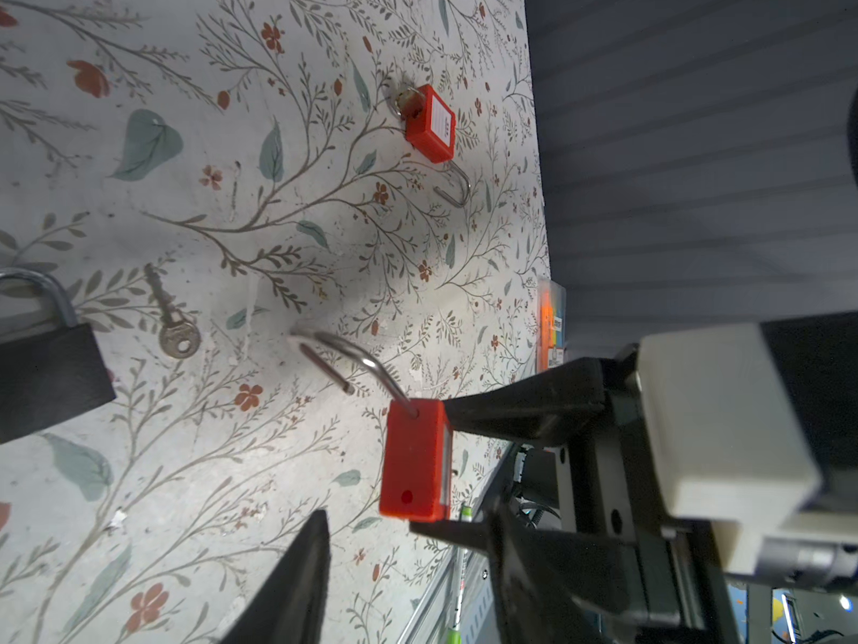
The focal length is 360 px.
Q1. Someone wants to drag the black metal padlock to the key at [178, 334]. Do they drag it right or left in the picture?
A1. right

Q2. Based on this camera view, which vertical direction (down or up) decreases the gripper's distance from the black metal padlock?
A2. up

